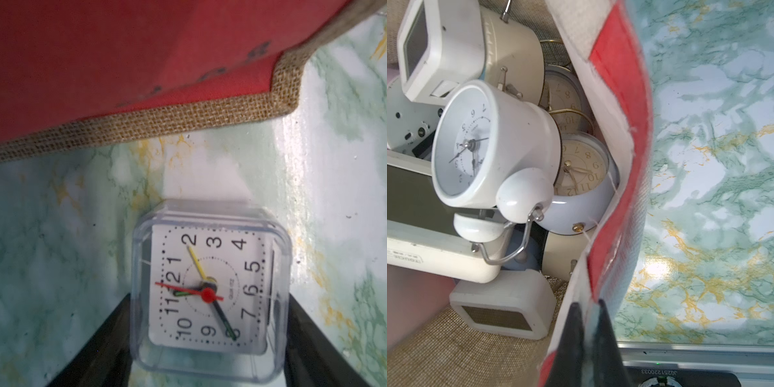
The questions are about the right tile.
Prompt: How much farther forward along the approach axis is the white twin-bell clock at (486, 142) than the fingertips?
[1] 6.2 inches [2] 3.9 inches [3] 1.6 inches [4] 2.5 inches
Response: 4

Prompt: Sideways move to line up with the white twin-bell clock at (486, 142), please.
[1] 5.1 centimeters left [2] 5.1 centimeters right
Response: 1

